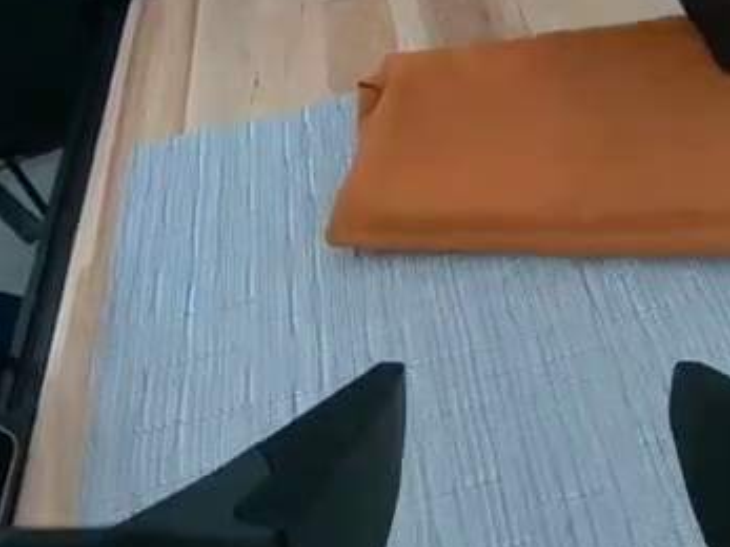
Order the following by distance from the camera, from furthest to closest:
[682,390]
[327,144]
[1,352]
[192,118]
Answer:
[192,118] → [327,144] → [1,352] → [682,390]

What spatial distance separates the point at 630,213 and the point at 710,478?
21.2 centimetres

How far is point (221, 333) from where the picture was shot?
0.320 metres

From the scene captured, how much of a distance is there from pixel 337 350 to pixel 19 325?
0.532ft

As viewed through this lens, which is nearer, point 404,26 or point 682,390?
point 682,390

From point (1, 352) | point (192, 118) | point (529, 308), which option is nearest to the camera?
point (529, 308)

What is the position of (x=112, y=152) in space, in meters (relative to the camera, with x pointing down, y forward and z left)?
(-0.070, 0.417, 0.142)

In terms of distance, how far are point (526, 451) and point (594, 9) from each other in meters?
0.279

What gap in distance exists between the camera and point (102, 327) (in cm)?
34.1

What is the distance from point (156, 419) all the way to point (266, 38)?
261 mm

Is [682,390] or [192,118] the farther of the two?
[192,118]

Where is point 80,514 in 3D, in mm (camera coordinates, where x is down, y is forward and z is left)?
(94, 286, 109)

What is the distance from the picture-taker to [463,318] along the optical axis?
292 millimetres

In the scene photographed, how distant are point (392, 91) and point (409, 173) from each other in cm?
5.7

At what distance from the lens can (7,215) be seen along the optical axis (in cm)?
166.9

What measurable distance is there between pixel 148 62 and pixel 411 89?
0.206 meters

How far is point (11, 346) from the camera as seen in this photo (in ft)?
1.141

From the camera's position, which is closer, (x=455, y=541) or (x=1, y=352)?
(x=455, y=541)

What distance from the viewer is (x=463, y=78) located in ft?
1.119

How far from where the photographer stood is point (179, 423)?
299mm

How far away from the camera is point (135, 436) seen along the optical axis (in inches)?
11.82

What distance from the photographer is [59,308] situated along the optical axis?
354mm

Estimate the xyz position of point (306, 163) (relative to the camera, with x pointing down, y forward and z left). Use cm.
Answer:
(-5.9, 37.3, 3.0)
